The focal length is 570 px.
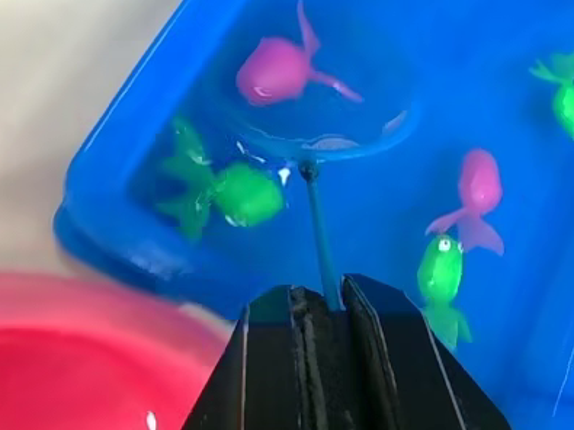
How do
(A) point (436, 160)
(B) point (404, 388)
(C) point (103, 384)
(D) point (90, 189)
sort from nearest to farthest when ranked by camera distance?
(B) point (404, 388) < (D) point (90, 189) < (C) point (103, 384) < (A) point (436, 160)

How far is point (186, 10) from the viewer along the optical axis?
0.114 m

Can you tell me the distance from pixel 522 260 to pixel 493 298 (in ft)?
0.069

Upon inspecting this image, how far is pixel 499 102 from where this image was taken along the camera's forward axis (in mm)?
222

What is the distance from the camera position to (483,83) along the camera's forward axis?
0.219 meters

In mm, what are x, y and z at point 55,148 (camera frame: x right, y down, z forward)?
(-68, -19, 167)

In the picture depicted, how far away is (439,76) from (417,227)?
57 mm

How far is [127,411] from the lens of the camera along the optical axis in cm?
15.2

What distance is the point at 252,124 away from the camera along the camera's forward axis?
17.7 centimetres

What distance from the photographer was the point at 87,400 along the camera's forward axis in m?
0.149

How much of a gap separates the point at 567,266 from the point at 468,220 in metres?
0.049

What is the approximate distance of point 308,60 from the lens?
18.5cm

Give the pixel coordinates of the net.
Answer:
(324, 140)

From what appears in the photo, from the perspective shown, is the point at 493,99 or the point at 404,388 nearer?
the point at 404,388

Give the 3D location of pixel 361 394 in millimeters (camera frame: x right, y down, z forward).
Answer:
(9, 21, 66)

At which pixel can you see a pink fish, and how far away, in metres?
(279, 67), 0.176 metres

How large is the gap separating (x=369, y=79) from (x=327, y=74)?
0.017 metres

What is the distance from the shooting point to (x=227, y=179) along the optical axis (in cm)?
16.8
